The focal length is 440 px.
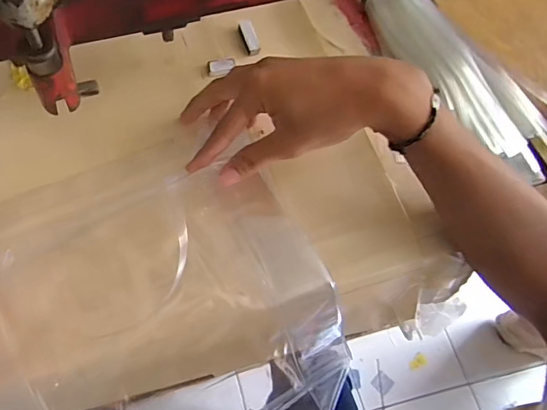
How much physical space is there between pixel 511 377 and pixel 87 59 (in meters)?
1.27

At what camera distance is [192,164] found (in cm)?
33.3

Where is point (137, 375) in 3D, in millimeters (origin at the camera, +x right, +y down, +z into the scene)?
(-100, 124, 302)

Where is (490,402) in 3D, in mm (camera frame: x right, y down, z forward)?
(574, 537, 1254)

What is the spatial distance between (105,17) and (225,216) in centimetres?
17.7

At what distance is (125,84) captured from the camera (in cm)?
38.9

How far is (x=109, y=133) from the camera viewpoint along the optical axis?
1.198 ft

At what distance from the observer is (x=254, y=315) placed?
32.3 cm

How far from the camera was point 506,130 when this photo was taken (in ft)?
1.37

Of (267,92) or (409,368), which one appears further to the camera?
(409,368)

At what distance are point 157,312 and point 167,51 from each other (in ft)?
0.82

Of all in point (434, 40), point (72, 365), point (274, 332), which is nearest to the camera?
point (72, 365)

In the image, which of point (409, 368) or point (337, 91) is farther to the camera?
point (409, 368)

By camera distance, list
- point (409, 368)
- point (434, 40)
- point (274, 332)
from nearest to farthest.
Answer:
1. point (274, 332)
2. point (434, 40)
3. point (409, 368)

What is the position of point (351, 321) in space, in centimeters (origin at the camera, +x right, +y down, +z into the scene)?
(6.3, 9.9, 37.5)

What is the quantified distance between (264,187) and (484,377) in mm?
1155

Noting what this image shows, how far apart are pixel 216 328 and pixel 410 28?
1.078 feet

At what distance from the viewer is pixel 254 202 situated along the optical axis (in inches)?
14.04

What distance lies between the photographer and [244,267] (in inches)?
12.93

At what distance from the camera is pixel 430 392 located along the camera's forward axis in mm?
1233

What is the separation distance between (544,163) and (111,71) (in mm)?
400

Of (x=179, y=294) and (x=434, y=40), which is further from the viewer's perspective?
(x=434, y=40)

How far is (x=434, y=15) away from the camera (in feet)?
1.50
